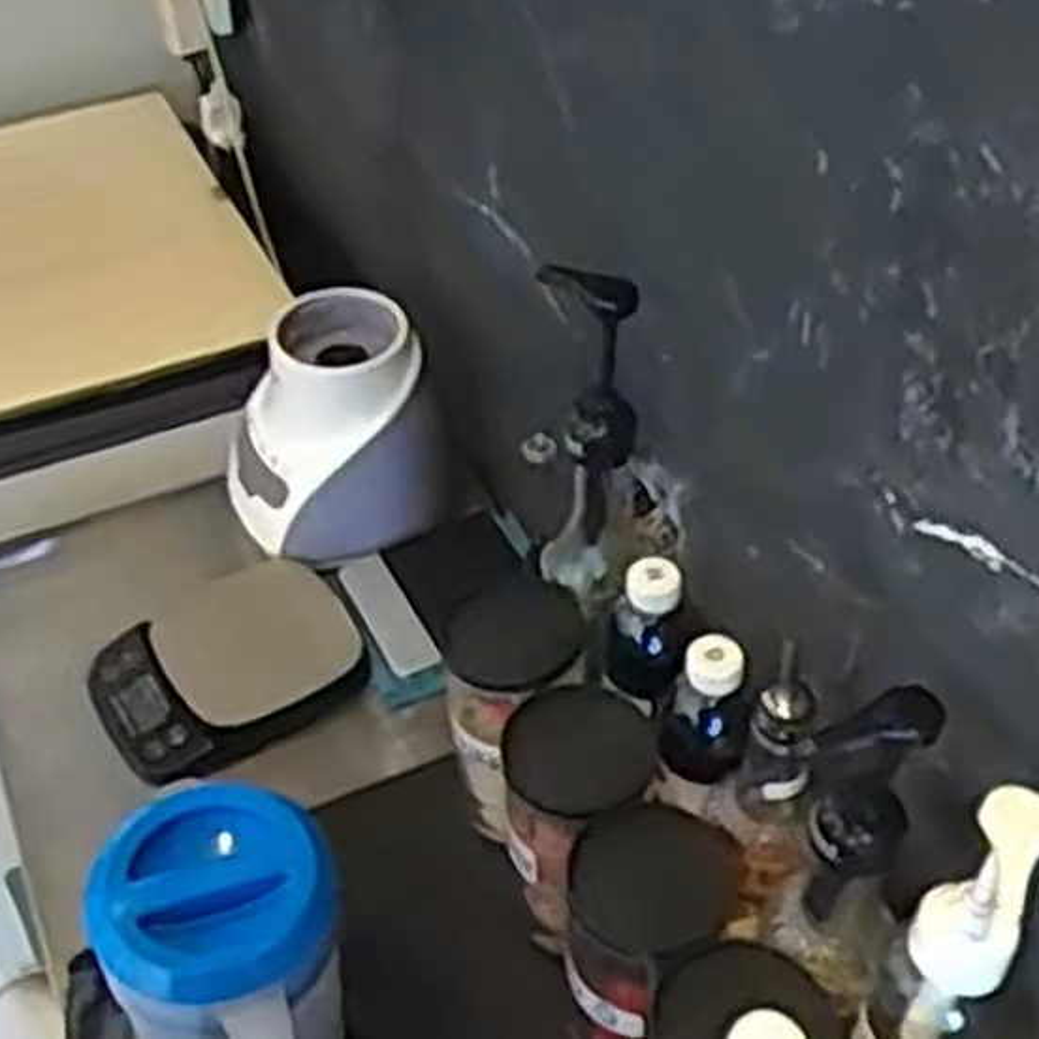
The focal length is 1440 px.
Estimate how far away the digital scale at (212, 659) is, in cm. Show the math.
Edges: (109, 738), (351, 613)
True size ≈ 21.1 cm
Size in pixels = √((351 - 109)² + (738 - 613)²) = 272 px
Distance = focal length · true size / size in pixels = 1440 · 21.1 / 272 = 111.7 cm
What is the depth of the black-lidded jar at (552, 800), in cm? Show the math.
Edges: (654, 728), (536, 936)
True size ≈ 14.8 cm
Size in pixels = √((654 - 536)² + (936 - 728)²) = 239 px
Distance = focal length · true size / size in pixels = 1440 · 14.8 / 239 = 89.2 cm
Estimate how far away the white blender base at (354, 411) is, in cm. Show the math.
Edges: (336, 287), (336, 566)
True size ≈ 22.8 cm
Size in pixels = 566 - 287 = 279 px
Distance = focal length · true size / size in pixels = 1440 · 22.8 / 279 = 117.7 cm
